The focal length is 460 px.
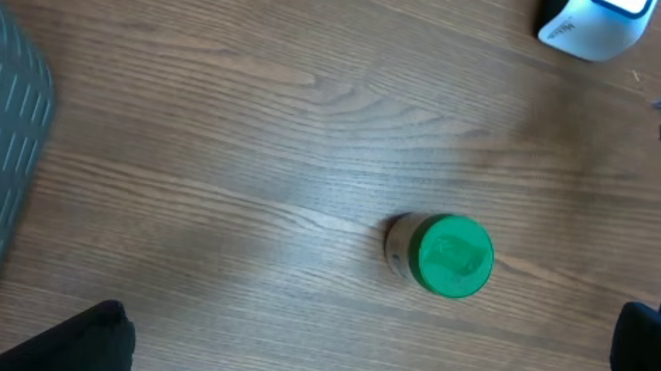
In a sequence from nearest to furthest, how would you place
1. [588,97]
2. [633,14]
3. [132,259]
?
[132,259] → [633,14] → [588,97]

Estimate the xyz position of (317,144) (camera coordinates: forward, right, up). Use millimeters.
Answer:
(424, -12, 39)

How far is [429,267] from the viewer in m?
0.350

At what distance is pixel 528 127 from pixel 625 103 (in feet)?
0.431

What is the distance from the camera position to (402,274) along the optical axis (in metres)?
0.406

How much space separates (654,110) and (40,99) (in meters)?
0.602

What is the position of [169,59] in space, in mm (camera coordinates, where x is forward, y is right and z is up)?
(403, -141, 110)

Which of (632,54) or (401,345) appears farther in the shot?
(632,54)

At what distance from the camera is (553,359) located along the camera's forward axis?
1.511 ft

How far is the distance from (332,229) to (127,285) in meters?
0.178

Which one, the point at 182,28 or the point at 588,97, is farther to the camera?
the point at 588,97

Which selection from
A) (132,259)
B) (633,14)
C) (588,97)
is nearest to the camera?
(132,259)

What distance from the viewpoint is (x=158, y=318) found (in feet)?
1.289

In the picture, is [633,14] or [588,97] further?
[588,97]

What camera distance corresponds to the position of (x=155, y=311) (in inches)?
15.46

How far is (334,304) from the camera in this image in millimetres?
421

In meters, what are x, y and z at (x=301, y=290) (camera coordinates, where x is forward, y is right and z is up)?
(0.416, -0.025, -0.094)

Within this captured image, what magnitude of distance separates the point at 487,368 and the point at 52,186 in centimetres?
42.5

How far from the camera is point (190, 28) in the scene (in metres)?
0.408

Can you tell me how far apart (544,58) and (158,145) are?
40.0 centimetres

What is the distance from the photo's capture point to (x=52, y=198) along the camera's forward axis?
38.2 centimetres

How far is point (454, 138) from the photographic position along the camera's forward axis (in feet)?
1.478

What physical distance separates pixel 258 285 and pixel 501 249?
24.1 cm
